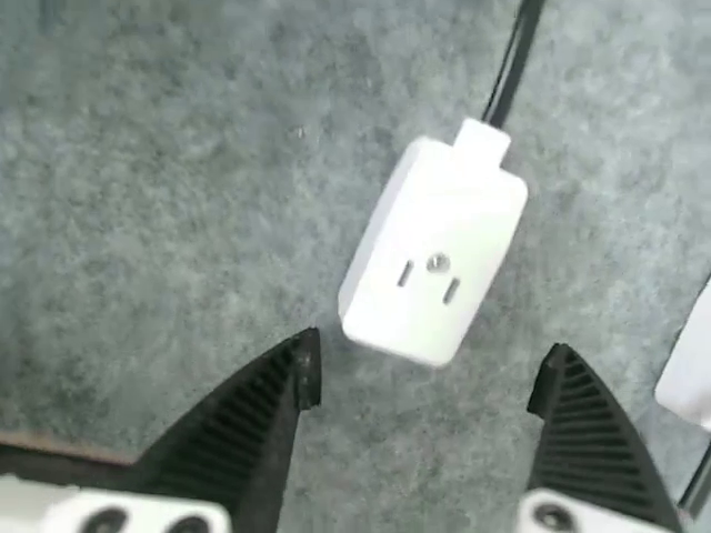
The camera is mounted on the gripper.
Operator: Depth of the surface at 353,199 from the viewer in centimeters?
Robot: It's 13.1 cm away.
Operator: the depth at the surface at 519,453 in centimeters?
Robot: The surface at 519,453 sits about 16.1 cm away.
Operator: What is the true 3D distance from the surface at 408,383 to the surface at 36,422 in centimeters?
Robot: That's roughly 10.0 cm.
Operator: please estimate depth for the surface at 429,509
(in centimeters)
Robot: Approximately 16.0 cm.
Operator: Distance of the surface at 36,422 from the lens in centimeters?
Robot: Maybe 13.1 cm.
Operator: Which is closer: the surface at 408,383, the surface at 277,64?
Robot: The surface at 277,64 is the nearer one.
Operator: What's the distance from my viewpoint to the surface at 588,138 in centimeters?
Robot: It's roughly 13.8 cm from the lens.
